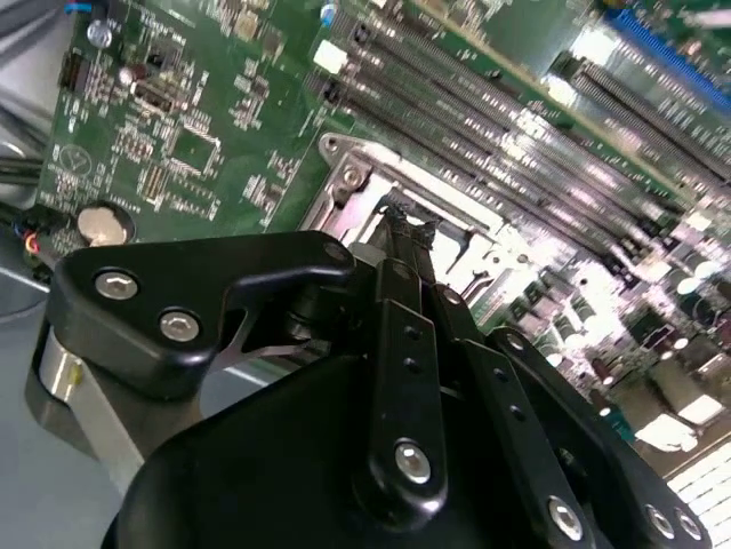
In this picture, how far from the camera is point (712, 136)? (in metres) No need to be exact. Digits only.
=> 0.17
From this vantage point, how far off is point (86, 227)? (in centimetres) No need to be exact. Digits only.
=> 19
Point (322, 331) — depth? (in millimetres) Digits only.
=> 110
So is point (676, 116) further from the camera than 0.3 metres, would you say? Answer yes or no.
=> no
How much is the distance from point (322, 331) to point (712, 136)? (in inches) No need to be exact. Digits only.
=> 7
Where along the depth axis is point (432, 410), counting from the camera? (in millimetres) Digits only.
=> 74
